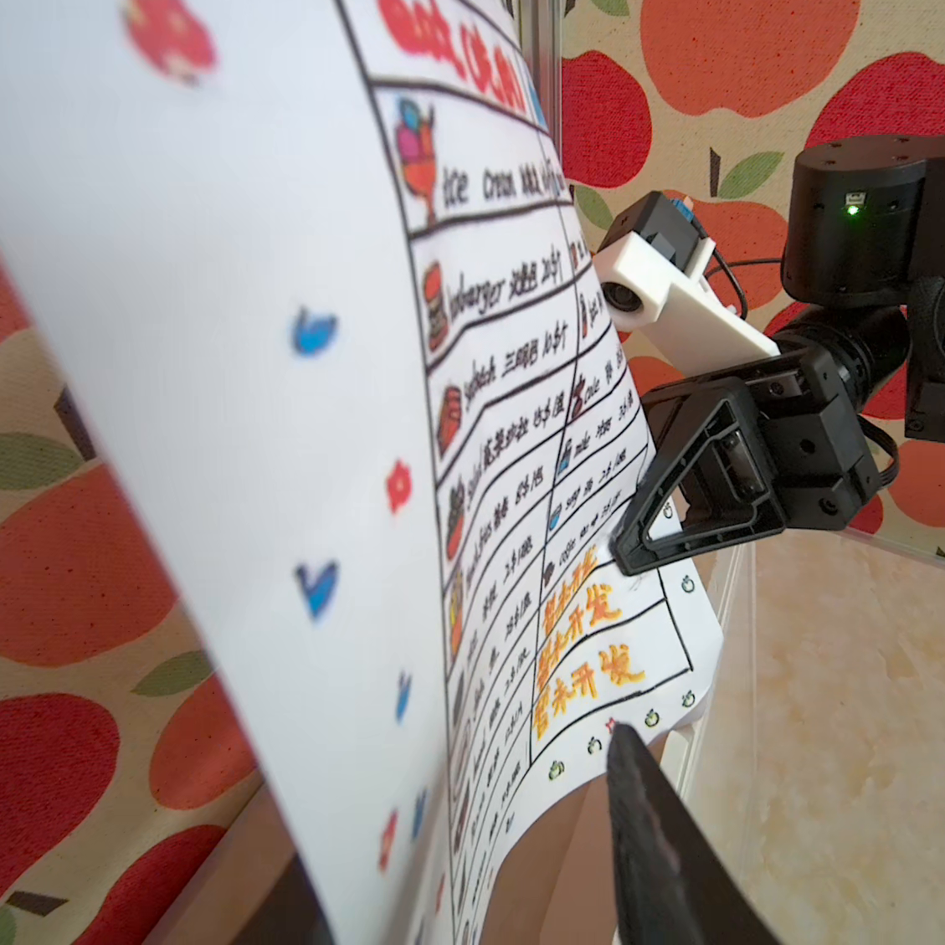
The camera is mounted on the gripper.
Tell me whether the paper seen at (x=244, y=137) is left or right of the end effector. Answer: left
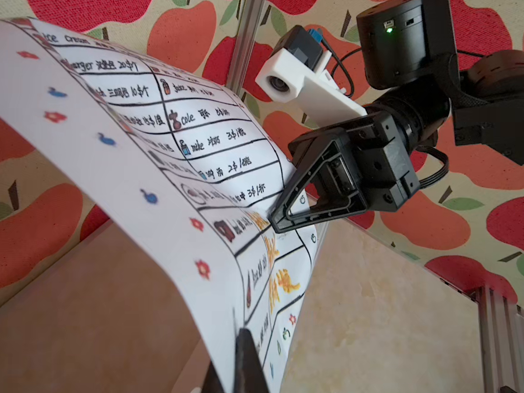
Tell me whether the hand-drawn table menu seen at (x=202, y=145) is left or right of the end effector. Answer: left
